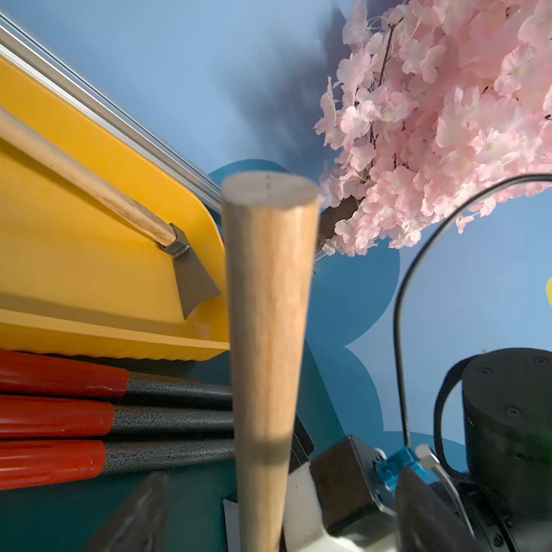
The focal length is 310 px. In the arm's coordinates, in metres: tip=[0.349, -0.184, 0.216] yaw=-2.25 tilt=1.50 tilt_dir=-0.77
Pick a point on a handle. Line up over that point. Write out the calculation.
Handle: at (264, 303)
Spot straight below the gripper: (275, 478)
Offset right in the picture ~ -0.051 m
Offset up in the picture ~ -0.002 m
Picture right, in the arm's axes = (cos(yaw), sin(yaw)) = (cos(-2.25), sin(-2.25)) = (-0.628, -0.778)
Picture up, in the arm's axes = (-sin(yaw), cos(yaw)) = (0.778, -0.628)
Move = offset right * picture right + offset up * picture up = -0.051 * (-0.628, -0.778) + (-0.002) * (0.778, -0.628) = (0.030, 0.041) m
Target = tip + move = (0.349, -0.184) + (0.030, 0.041) = (0.379, -0.143) m
Length of the move = sqrt(0.030**2 + 0.041**2) = 0.051 m
Lined up to begin with (within 0.02 m)? 0.051 >= 0.02, so no
